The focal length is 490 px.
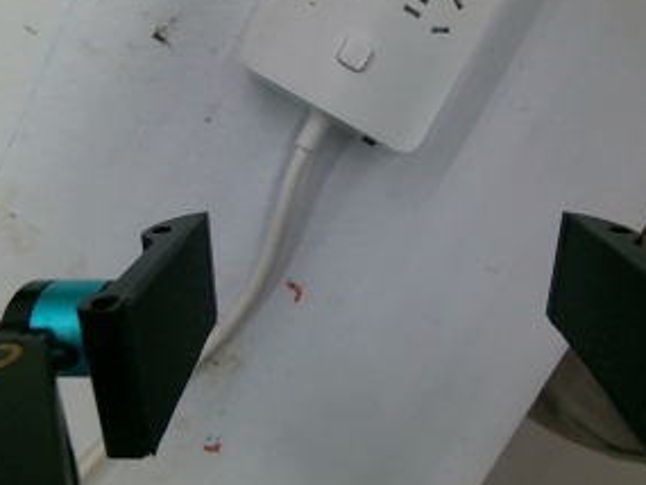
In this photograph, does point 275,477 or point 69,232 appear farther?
point 275,477

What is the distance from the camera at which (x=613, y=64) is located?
0.236m

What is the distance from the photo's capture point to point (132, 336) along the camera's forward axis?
0.075 metres

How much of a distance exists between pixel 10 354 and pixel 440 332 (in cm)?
21.8

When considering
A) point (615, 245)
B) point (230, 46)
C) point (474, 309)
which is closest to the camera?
point (615, 245)

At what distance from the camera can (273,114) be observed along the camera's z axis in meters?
0.235

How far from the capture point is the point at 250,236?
245 mm

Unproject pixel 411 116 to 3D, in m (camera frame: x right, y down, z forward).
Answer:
(0.038, -0.054, 0.209)

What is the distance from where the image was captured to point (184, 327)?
0.313 feet

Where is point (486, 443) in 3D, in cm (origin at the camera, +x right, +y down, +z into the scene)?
(9.0, 11.1, 26.9)

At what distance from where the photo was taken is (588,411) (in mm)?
386

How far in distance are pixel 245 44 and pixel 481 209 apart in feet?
0.448

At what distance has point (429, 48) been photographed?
20.4 centimetres

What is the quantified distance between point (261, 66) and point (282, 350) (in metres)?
0.138

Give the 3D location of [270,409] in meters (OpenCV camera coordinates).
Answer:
(-0.027, 0.088, 0.261)

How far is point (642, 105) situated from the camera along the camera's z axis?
24.0cm

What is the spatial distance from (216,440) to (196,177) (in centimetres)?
13.8

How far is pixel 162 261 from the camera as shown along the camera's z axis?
87 millimetres

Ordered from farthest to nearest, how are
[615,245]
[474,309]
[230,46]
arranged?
[474,309]
[230,46]
[615,245]

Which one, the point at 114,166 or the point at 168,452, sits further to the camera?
the point at 168,452

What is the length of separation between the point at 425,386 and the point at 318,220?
0.347ft

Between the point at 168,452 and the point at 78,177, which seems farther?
the point at 168,452

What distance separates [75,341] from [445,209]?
0.197 meters
